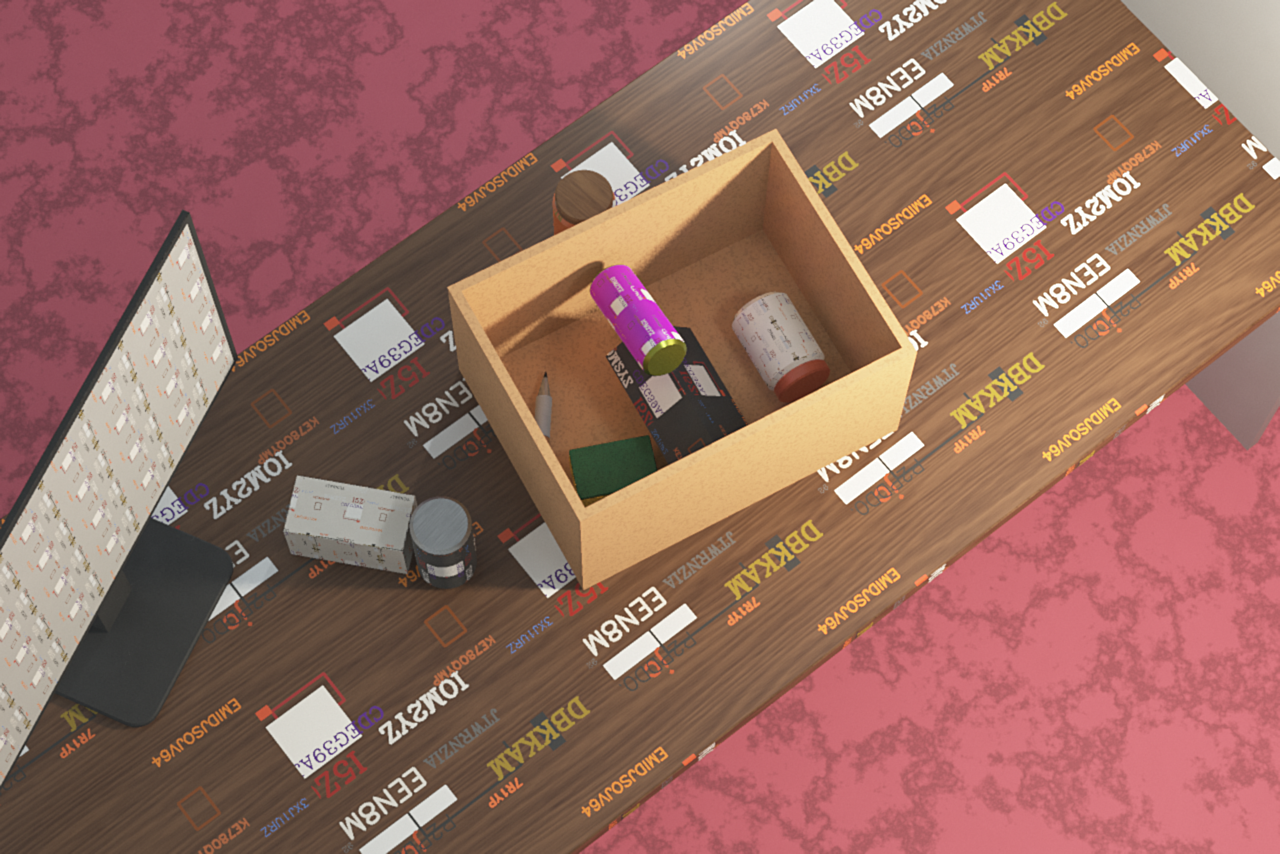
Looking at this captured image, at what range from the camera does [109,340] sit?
100.77 inches

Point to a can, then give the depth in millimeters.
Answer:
[443, 542], 2844 millimeters

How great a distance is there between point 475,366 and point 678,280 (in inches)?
11.68

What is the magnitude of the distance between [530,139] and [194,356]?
1177 mm

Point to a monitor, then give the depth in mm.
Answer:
[93, 504], 2681 mm

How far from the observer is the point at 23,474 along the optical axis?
3.682m

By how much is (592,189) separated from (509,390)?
0.302 m

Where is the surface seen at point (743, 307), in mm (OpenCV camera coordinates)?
(116, -134, 3012)

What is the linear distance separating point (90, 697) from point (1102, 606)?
1.415 metres

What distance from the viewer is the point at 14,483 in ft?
12.065

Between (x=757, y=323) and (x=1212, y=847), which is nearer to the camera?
(x=757, y=323)

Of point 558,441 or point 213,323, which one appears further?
point 558,441

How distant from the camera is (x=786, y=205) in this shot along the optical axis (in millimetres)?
2979

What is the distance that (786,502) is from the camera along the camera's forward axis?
2.993 meters

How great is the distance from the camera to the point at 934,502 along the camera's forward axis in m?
2.994

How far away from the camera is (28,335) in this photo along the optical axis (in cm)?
376.0

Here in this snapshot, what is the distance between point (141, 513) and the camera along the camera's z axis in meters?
2.835

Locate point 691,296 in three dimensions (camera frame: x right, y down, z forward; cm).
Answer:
(5.9, -15.0, 308.4)

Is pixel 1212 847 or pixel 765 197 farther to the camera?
pixel 1212 847
